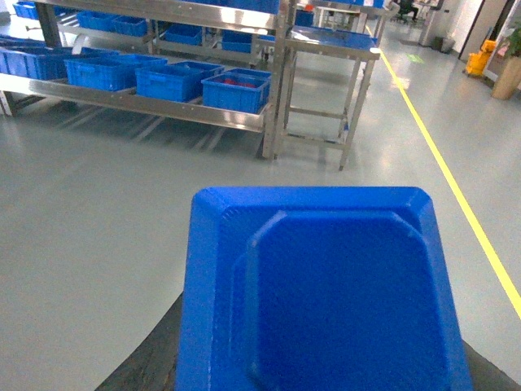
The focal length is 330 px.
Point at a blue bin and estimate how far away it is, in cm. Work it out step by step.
Position in the image: (238, 93)
Opposite edges: (203, 87), (265, 97)
Size in pixels = √((265 - 203)² + (97 - 87)²) = 63 px
True size ≈ 39.5 cm
Depth = focal length × true size / size in pixels = 330 × 39.5 / 63 = 206.9 cm
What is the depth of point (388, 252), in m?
0.063
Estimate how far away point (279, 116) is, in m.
2.152
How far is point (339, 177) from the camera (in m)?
2.226
